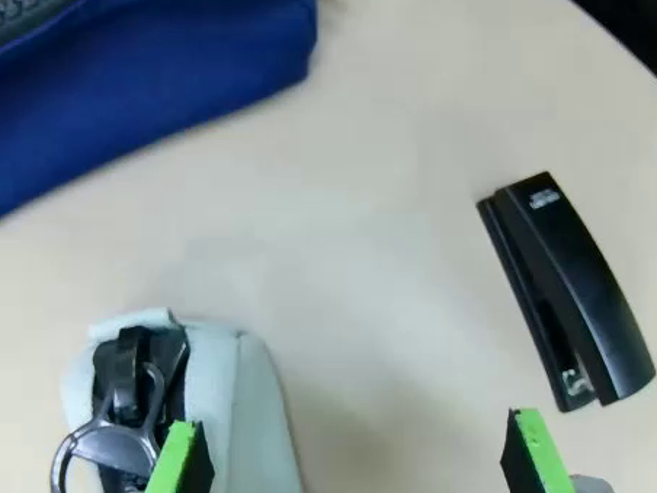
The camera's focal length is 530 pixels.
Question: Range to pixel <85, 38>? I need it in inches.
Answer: 7.5 in

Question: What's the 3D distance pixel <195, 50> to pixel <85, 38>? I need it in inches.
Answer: 1.9 in

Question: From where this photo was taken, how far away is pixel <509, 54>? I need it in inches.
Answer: 11.4 in

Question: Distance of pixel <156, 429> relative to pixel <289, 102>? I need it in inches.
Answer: 7.0 in

